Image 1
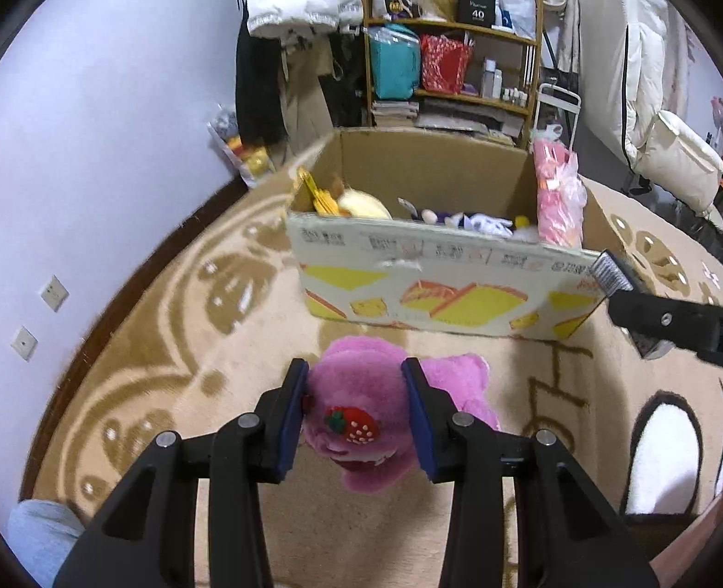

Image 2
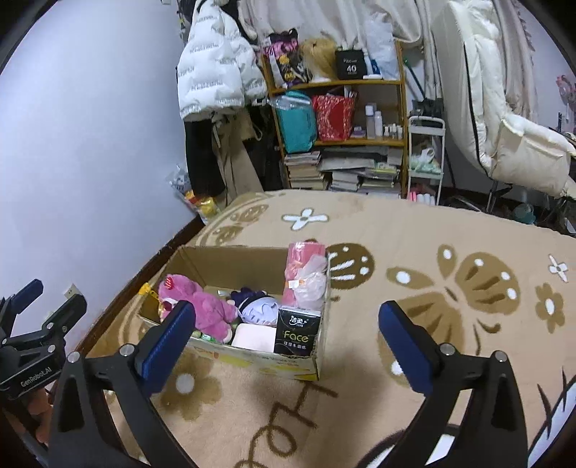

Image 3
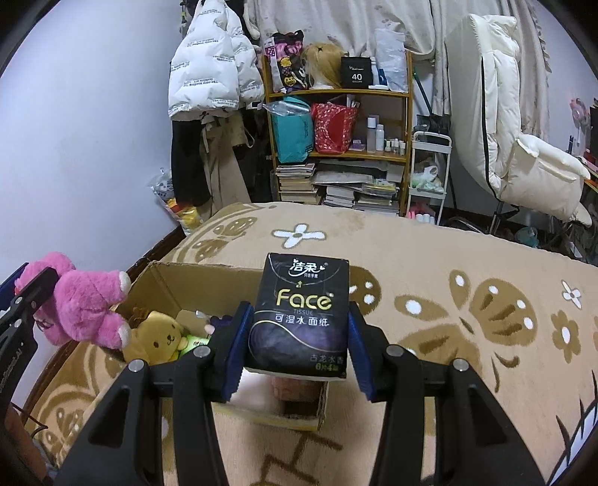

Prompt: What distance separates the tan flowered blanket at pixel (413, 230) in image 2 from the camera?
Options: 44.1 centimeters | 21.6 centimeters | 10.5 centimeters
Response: 44.1 centimeters

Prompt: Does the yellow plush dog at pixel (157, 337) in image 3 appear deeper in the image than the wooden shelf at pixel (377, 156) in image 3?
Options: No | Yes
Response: No

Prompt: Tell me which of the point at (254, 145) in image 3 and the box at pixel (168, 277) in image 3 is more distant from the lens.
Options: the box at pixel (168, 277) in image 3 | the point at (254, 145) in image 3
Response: the point at (254, 145) in image 3

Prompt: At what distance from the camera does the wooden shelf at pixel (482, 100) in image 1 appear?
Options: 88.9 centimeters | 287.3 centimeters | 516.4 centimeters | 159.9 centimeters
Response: 88.9 centimeters

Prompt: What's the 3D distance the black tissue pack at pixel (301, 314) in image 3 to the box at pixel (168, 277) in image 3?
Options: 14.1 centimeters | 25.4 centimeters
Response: 25.4 centimeters

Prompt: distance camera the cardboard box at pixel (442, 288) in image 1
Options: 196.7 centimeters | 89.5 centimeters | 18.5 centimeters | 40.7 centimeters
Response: 18.5 centimeters

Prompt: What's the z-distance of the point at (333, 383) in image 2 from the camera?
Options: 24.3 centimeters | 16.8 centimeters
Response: 24.3 centimeters

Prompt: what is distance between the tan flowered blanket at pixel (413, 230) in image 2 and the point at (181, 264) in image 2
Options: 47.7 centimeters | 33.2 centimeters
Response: 47.7 centimeters

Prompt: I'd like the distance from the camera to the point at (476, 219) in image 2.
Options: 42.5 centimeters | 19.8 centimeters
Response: 42.5 centimeters

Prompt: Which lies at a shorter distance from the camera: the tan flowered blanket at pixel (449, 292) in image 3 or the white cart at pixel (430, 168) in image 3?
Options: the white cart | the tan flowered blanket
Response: the tan flowered blanket

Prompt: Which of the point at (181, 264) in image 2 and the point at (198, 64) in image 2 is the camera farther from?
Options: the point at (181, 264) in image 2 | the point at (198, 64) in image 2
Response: the point at (198, 64) in image 2

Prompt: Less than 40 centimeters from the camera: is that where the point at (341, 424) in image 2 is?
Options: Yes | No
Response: Yes

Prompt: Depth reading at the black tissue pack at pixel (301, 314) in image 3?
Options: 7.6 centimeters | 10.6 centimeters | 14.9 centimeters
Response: 10.6 centimeters

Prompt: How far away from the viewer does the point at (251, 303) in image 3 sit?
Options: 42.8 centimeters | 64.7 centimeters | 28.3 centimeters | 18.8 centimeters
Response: 28.3 centimeters

